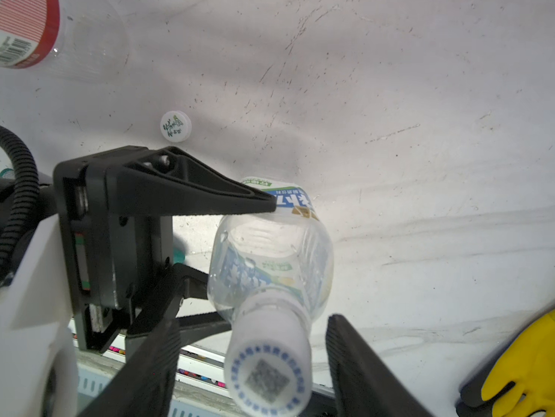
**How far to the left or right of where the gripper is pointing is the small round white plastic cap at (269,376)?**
Roughly 0.5 centimetres to the right.

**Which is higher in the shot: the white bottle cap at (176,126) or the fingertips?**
In the shot, the white bottle cap at (176,126) appears higher than the fingertips.

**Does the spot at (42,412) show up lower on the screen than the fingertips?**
Yes.

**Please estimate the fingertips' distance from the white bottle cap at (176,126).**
It's 21.0 centimetres.

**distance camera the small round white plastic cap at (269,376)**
Depth: 8.2 centimetres.

